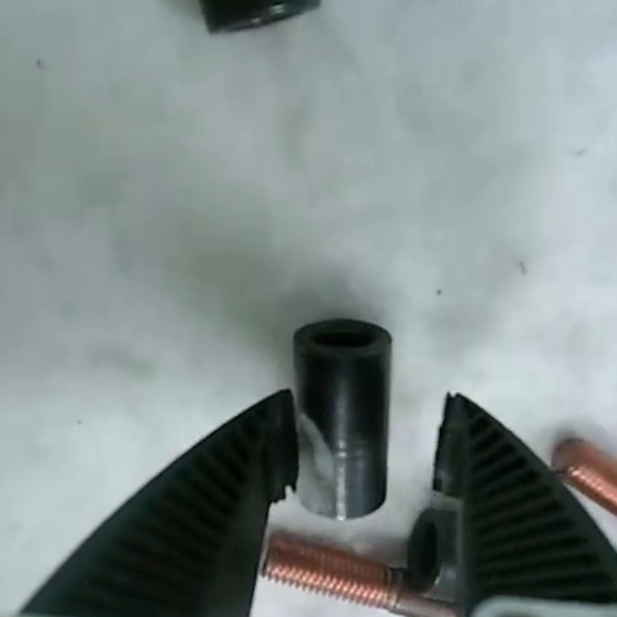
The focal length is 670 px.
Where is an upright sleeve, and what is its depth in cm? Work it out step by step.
Position in the image: (343, 398)
Endpoints: (342, 319), (342, 519)
Size in pixels = 519 - 319 = 200 px
True size ≈ 4.0 cm
Depth = focal length · true size / size in pixels = 670 · 4.0 / 200 = 13.4 cm
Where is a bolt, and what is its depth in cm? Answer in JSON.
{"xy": [325, 568], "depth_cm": 15.6}
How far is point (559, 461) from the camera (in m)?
0.152
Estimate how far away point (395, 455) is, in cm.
15.5
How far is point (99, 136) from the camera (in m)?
0.129
